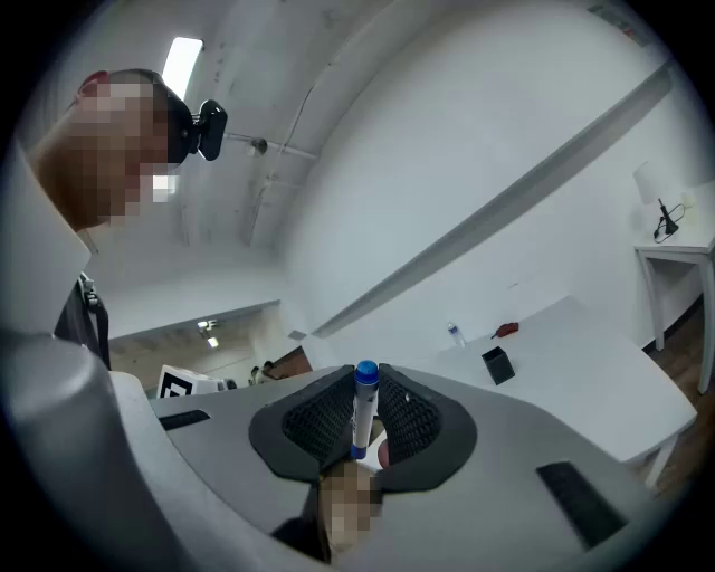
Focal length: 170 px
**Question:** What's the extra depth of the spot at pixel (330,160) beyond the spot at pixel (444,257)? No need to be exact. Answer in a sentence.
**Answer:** The spot at pixel (330,160) is farther by 340 mm.

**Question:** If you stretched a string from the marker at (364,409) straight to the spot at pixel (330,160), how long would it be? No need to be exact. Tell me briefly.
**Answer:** 1774 mm or so.

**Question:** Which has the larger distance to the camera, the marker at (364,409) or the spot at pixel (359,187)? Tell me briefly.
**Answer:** The spot at pixel (359,187).

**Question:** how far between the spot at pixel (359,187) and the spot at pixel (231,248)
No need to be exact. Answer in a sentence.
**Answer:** My estimate is 1883 mm.

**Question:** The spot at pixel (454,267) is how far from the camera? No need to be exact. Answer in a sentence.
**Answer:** It's about 989 mm away.

